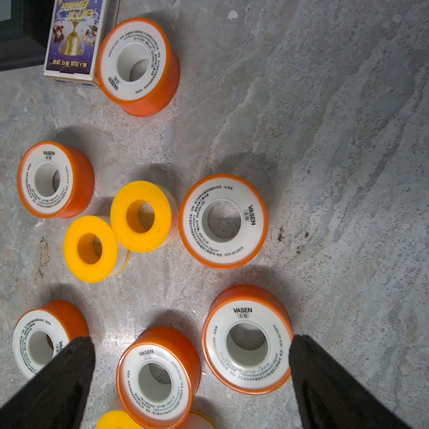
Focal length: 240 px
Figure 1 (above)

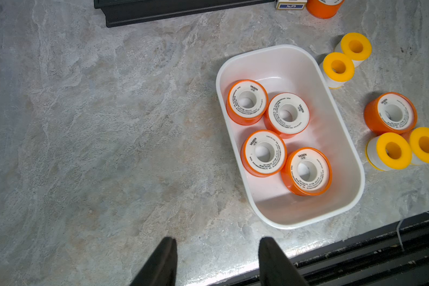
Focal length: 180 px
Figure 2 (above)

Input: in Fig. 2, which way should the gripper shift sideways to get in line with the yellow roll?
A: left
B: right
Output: B
